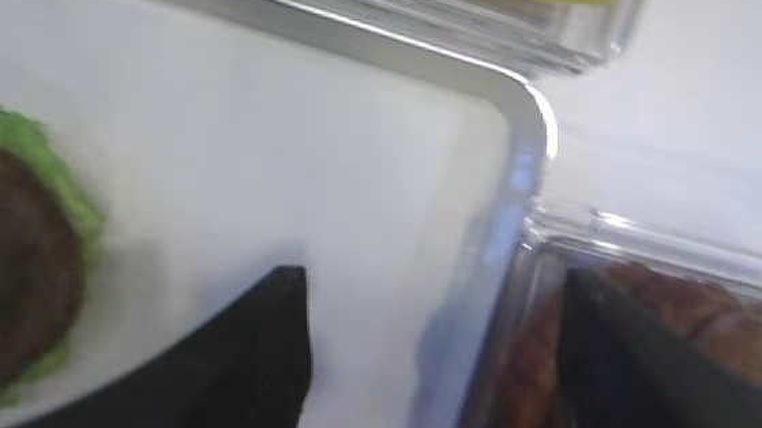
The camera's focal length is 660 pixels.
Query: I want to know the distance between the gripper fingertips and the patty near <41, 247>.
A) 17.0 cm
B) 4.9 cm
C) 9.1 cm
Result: A
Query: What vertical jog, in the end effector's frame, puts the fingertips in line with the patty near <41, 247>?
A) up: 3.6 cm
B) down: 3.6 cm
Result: B
